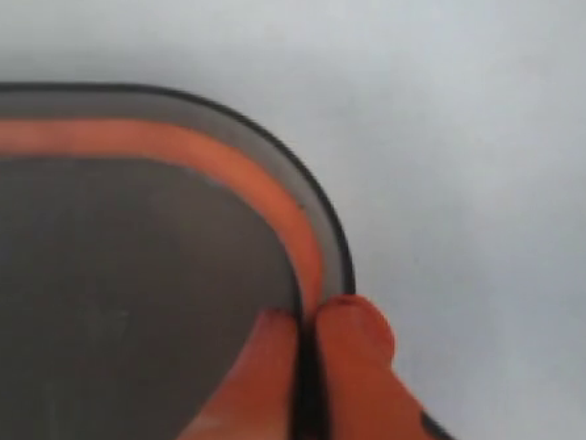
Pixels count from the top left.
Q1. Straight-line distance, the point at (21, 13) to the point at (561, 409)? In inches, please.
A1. That's roughly 6 in.

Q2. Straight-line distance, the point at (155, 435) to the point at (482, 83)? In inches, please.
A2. That's roughly 4 in.

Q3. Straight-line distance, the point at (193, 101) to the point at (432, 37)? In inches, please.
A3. That's roughly 2 in.

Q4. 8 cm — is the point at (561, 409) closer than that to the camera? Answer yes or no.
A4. no

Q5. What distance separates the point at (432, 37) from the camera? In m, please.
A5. Looks like 0.15 m.

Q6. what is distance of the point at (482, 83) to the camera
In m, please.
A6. The depth is 0.16 m.

